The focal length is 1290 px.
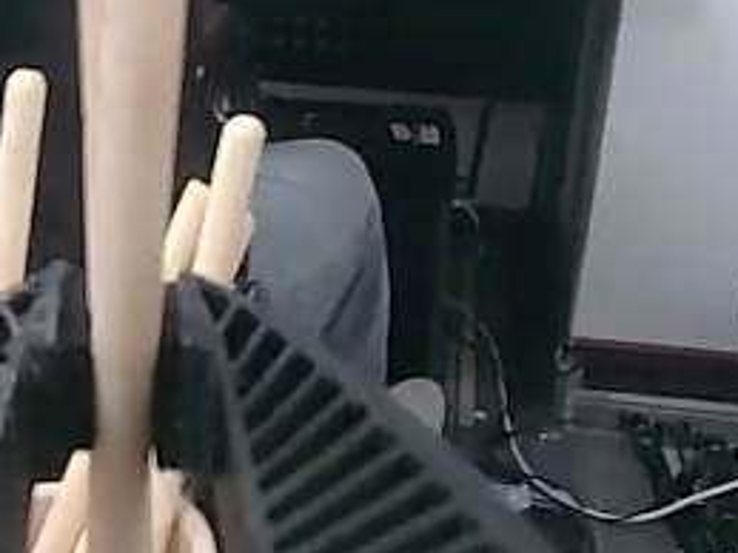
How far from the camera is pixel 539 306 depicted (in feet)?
4.668

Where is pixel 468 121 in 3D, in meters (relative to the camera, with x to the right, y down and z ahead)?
(0.103, -0.161, 1.342)

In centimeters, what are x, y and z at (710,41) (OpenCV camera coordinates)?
(35.1, -24.4, 136.0)

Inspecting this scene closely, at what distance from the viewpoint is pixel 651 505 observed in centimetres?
121.4

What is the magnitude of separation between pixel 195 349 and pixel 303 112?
3.865ft

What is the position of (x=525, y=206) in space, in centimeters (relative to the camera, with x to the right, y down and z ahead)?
(16.5, -7.5, 138.7)

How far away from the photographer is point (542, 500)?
1.198 m

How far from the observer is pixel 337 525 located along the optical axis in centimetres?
10.2

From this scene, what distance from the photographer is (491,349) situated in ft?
4.478

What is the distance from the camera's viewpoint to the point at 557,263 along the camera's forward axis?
1.397 meters

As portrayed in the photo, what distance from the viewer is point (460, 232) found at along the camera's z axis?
53.78 inches

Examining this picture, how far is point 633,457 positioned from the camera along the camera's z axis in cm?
126.9

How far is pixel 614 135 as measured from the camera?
1.414 metres
